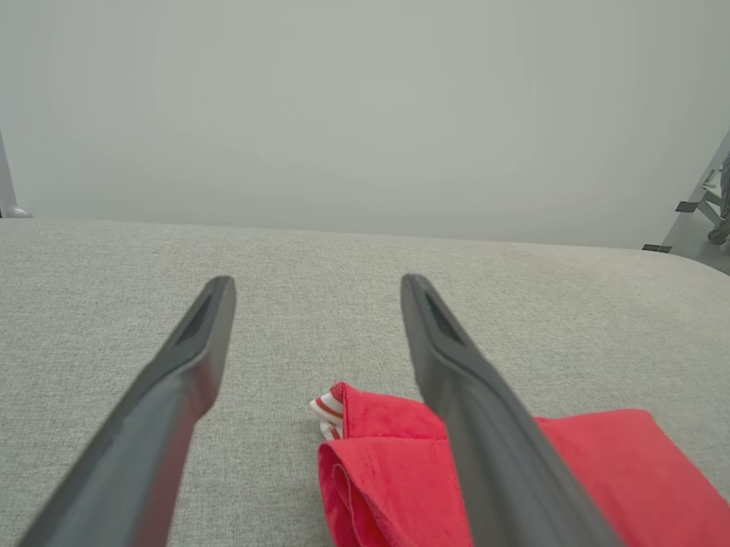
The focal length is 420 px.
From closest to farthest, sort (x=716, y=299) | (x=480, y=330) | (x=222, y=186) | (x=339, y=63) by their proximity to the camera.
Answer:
(x=480, y=330) < (x=716, y=299) < (x=339, y=63) < (x=222, y=186)

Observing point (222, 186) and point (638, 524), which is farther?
point (222, 186)

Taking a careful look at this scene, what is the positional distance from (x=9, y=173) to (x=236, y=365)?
631 millimetres

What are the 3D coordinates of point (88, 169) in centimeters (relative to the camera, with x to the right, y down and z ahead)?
(-44.7, -17.0, 61.6)

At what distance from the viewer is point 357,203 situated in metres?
0.73

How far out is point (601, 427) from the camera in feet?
0.90

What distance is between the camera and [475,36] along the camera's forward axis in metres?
0.62

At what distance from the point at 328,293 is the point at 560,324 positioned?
0.21m

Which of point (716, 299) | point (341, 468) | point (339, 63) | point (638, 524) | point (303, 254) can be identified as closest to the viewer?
point (341, 468)

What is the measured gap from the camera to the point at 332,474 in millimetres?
191

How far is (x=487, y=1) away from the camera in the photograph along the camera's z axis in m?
0.59

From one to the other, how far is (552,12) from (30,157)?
2.699 ft

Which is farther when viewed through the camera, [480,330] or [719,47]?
[719,47]

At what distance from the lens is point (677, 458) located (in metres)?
0.26

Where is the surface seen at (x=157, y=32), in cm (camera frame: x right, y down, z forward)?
(-28.5, -33.8, 53.2)

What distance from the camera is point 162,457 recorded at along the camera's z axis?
6.2 cm

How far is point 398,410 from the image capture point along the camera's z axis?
9.47 inches

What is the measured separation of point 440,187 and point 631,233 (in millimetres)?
406

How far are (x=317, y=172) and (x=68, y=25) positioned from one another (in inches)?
16.30

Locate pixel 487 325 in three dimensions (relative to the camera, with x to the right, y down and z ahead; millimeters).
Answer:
(103, 43, 375)

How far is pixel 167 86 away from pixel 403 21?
35.3 centimetres

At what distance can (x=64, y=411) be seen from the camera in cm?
21.7

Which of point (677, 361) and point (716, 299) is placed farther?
point (716, 299)
